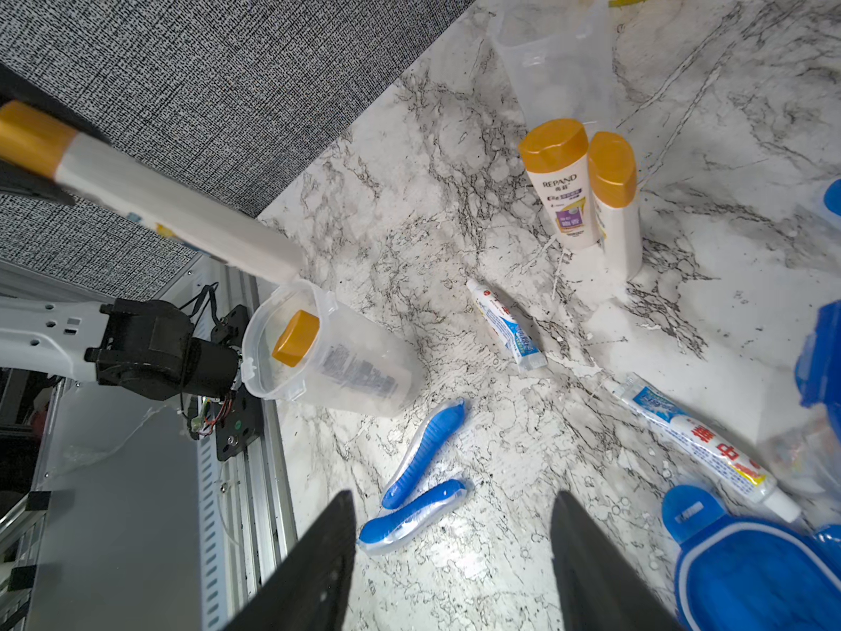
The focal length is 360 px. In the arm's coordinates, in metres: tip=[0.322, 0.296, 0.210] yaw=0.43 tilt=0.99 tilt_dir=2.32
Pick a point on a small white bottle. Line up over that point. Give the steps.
Small white bottle: pixel (611, 154)
Going straight down, the gripper lands at: (573, 505)
Gap right in the image: about 0.061 m
Gap up in the image: about 0.167 m
Image right, in the arm's axes = (cos(yaw), sin(yaw)) = (cos(0.43), sin(0.43)) = (0.909, 0.417)
Image up, in the arm's axes = (-sin(yaw), cos(yaw)) = (-0.417, 0.909)
Move = gap right * image right + gap up * image up = 0.061 * (0.909, 0.417) + 0.167 * (-0.417, 0.909) = (-0.014, 0.177) m
Goal = tip + move = (0.322, 0.296) + (-0.014, 0.177) = (0.308, 0.473) m
Length of the move = sqrt((-0.014)^2 + 0.177^2) = 0.178 m
Lined up before the move (within 0.02 m)? 0.178 >= 0.02, so no
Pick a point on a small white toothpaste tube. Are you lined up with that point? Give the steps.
Small white toothpaste tube: pixel (696, 438)
Going straight down, the gripper lands at: (573, 505)
Gap right in the image: about 0.082 m
Gap up in the image: about 0.036 m
Image right, in the arm's axes = (cos(yaw), sin(yaw)) = (cos(0.43), sin(0.43)) = (0.909, 0.417)
Image up, in the arm's axes = (-sin(yaw), cos(yaw)) = (-0.417, 0.909)
Move = gap right * image right + gap up * image up = 0.082 * (0.909, 0.417) + 0.036 * (-0.417, 0.909) = (0.060, 0.067) m
Goal = tip + move = (0.322, 0.296) + (0.060, 0.067) = (0.382, 0.363) m
Length of the move = sqrt(0.060^2 + 0.067^2) = 0.090 m
Lined up (within 0.02 m)? 0.090 >= 0.02, so no
